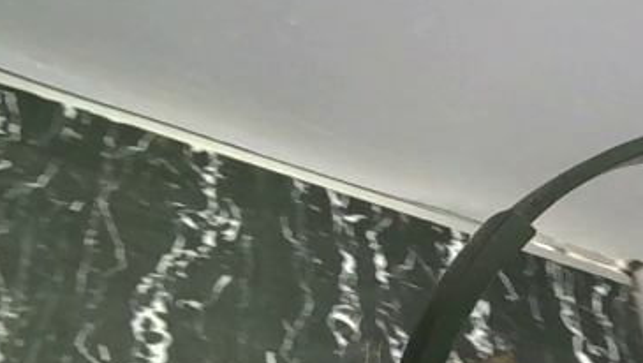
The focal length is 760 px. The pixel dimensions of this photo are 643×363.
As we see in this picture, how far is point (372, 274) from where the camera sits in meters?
0.67

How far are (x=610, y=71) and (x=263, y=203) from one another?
0.31 metres

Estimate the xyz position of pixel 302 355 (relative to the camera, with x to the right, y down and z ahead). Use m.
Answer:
(-0.014, 0.134, 0.583)

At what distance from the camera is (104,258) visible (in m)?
0.56

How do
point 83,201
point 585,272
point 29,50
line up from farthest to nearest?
1. point 585,272
2. point 29,50
3. point 83,201

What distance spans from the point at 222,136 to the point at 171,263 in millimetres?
137

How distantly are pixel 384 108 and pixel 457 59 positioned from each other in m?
0.08

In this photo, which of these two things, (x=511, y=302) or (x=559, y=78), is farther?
(x=511, y=302)

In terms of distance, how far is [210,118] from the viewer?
2.180 ft

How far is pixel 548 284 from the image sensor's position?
771 millimetres

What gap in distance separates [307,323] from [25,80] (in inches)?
11.07

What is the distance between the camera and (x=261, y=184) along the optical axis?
664mm

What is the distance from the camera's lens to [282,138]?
0.69 metres

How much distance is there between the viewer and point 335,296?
63.2 cm

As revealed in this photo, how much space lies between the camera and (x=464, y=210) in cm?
76.3

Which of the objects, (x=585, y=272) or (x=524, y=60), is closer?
(x=524, y=60)

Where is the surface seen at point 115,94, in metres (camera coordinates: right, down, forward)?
(-0.160, -0.067, 0.637)

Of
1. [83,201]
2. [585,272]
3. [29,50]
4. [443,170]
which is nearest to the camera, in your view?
[83,201]

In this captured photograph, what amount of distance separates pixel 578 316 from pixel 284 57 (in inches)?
15.95

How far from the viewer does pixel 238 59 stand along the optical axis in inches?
24.69

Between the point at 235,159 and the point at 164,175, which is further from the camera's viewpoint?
the point at 235,159

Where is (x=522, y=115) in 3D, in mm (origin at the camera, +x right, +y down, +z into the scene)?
(180, -58, 677)

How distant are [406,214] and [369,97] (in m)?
0.13
